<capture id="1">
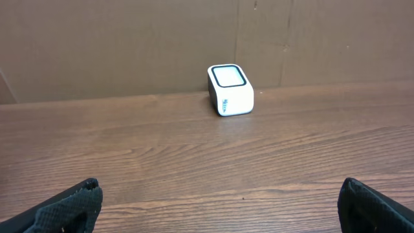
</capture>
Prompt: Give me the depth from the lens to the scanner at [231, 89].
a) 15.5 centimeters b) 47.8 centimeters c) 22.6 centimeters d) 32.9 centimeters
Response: b

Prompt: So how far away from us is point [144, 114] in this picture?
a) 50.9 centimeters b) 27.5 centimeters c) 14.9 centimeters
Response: a

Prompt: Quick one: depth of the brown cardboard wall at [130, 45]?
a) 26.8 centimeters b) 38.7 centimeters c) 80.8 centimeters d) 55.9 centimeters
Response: d

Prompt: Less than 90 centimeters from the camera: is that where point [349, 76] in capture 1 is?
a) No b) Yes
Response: b

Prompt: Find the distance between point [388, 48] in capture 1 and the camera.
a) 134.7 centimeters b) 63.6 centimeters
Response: b

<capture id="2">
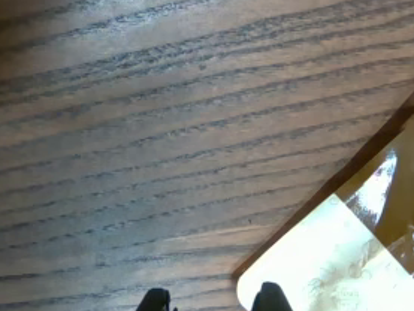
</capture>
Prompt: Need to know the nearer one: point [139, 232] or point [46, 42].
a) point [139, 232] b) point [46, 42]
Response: b

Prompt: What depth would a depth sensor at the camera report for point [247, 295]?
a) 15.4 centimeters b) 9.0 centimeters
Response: a

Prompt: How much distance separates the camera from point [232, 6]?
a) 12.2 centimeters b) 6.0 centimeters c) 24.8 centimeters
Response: a

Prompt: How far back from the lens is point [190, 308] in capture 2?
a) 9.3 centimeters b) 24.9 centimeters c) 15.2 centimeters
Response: c

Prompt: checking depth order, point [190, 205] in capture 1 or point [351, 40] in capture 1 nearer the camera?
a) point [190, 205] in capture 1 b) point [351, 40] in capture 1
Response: a

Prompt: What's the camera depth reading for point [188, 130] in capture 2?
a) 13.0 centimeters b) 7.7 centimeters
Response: a

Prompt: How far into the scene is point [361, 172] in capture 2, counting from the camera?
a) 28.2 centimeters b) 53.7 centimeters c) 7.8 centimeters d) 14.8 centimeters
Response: d

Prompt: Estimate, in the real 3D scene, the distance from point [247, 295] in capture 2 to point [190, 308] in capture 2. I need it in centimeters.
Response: 1.8 centimeters

